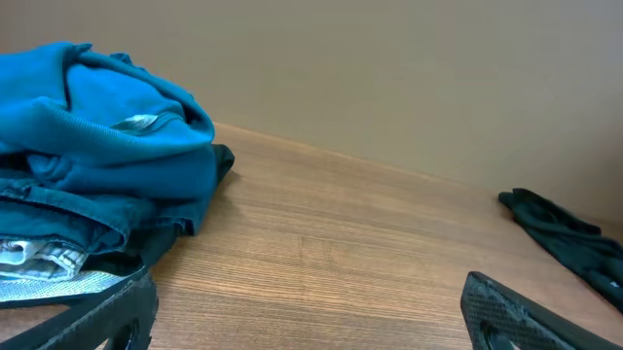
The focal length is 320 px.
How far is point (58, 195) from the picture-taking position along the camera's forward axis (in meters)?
0.206

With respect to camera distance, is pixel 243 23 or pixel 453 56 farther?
pixel 453 56

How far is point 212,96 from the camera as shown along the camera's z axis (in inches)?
22.55

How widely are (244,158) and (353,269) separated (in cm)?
25.1

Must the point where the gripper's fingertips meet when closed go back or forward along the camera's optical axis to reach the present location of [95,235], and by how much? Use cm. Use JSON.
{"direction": "forward", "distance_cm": 12.5}

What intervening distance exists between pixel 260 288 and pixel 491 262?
1.184ft

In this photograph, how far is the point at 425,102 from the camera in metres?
0.612

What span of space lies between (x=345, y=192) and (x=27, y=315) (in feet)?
1.309

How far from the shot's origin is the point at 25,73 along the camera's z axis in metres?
0.251

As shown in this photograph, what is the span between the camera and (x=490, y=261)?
1.561 ft

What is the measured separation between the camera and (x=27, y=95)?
24.0 cm

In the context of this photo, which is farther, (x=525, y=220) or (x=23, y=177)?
(x=525, y=220)

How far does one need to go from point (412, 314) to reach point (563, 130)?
599mm

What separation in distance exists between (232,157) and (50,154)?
0.233 m

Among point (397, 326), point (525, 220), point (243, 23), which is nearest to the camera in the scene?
point (397, 326)

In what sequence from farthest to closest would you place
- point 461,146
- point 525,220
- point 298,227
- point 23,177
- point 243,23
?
point 461,146, point 525,220, point 243,23, point 298,227, point 23,177

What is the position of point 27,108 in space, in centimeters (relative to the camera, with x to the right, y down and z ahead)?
(-18.8, -4.5, 20.7)

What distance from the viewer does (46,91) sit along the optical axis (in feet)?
0.806

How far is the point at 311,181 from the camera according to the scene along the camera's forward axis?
517 mm

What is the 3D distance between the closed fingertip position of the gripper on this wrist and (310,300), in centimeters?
23.3

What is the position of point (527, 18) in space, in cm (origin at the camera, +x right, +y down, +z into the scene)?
(37.3, -27.2, 54.2)

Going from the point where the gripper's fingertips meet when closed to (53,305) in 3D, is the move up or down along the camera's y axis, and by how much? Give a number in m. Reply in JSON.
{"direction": "down", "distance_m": 0.062}

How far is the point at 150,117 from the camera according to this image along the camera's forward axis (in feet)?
0.915

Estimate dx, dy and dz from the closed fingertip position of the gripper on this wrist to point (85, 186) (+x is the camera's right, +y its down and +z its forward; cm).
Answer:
(-15.8, -2.6, 12.4)

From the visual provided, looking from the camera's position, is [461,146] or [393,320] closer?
[393,320]

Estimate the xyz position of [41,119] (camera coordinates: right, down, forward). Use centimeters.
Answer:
(-17.7, -3.7, 20.4)

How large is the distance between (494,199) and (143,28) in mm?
767
